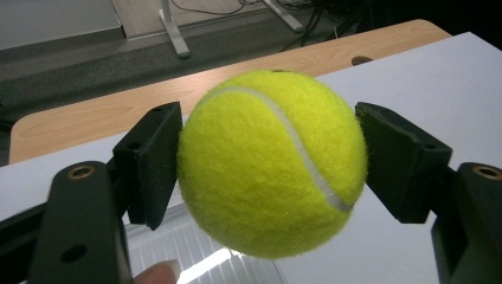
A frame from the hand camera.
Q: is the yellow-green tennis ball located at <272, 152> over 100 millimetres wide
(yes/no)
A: No
